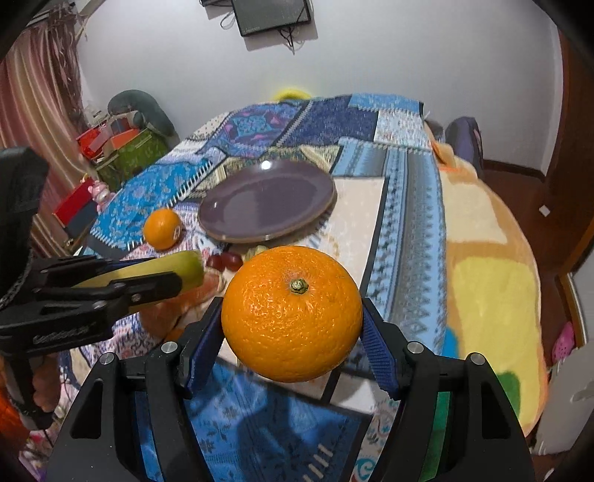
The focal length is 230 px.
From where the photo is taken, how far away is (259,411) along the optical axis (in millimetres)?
144

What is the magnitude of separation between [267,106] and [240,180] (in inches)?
14.96

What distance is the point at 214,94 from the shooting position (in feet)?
3.90

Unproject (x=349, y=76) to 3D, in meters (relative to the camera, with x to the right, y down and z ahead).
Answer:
(0.335, -0.956, 1.009)

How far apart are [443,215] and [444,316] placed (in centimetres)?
13.7

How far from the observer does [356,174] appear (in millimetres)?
338

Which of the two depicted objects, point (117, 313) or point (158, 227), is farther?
point (158, 227)

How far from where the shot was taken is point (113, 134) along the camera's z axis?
41.91 inches

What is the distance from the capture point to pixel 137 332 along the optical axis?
8.00 inches

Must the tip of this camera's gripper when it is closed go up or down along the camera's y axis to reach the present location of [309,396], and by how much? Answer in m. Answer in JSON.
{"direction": "down", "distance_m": 0.081}

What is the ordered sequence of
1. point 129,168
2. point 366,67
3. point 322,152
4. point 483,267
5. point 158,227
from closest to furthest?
1. point 483,267
2. point 158,227
3. point 322,152
4. point 366,67
5. point 129,168

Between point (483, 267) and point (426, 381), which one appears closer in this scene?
point (426, 381)

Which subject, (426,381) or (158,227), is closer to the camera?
(426,381)

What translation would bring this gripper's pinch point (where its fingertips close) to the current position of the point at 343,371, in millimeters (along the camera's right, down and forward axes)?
(42, 64, 31)

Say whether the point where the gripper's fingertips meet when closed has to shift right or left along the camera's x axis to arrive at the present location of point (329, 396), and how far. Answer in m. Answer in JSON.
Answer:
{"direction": "right", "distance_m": 0.030}

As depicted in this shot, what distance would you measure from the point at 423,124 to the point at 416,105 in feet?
0.28

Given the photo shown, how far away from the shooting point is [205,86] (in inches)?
45.14

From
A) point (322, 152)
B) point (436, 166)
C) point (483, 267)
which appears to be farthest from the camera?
point (322, 152)

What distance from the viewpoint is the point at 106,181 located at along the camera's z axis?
124.4 centimetres

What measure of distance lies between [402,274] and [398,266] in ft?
0.04

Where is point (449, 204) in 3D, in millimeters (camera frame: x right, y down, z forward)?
(211, -55, 248)

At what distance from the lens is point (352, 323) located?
3.36 inches

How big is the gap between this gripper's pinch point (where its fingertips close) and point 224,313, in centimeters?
4.9

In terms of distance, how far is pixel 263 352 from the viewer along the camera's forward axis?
7.8cm

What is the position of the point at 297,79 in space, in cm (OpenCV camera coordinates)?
(4.2, -96.4, 107.3)

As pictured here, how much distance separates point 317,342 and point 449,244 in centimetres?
22.1

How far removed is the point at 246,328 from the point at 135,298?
0.260ft
